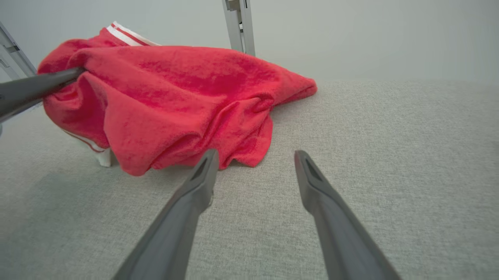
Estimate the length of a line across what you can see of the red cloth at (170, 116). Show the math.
Actual size ≈ 12.8 cm
Edges: (161, 168), (183, 46)
Apparent size = √((183 − 161)² + (168 − 46)²) = 124 px
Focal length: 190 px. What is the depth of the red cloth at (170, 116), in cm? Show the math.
Distance = focal length × actual size / apparent size = 190 × 12.8 / 124 = 19.6 cm
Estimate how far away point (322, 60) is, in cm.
60.0
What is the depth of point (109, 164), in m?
0.23
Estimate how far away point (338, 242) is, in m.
0.06
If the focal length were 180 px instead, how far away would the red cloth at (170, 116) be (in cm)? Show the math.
Distance = focal length × actual size / apparent size = 180 × 12.8 / 124 = 18.6 cm
